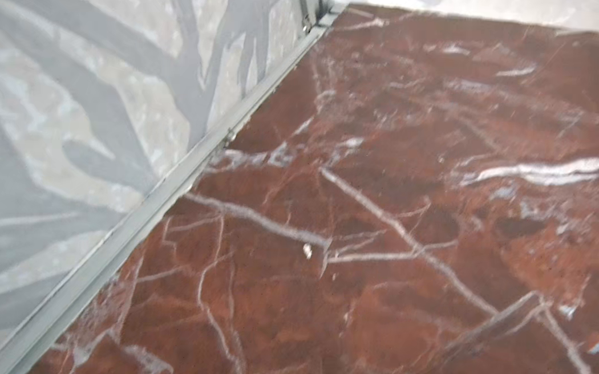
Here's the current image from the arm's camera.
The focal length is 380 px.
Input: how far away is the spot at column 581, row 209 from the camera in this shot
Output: Its depth is about 19.4 centimeters.
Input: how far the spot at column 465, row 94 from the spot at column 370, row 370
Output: roughly 21.2 centimeters
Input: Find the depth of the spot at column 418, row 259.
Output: About 19.8 centimeters from the camera.
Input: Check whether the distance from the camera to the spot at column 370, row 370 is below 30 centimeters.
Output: yes
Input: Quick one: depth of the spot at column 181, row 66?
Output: Approximately 36.2 centimeters.
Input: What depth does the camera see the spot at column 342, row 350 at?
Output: Roughly 17.5 centimeters from the viewpoint.
